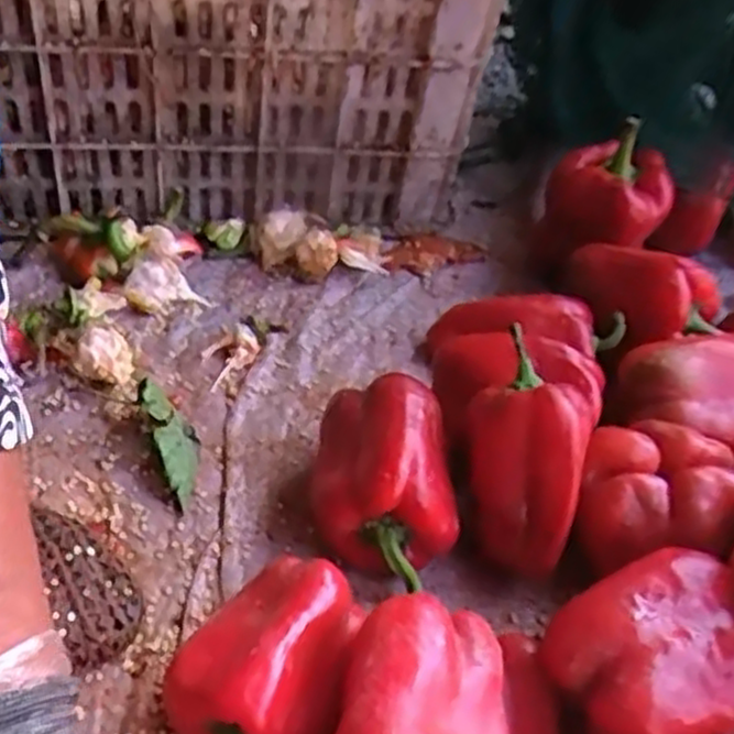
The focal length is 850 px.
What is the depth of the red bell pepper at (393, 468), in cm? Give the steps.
Endpoints: (380, 376), (416, 589)
Physical span ≈ 13.1 cm
Span in pixels = √((416 - 380)² + (589 - 376)²) = 216 px
Distance = focal length × physical span / span in pixels = 850 × 13.1 / 216 = 51.6 cm
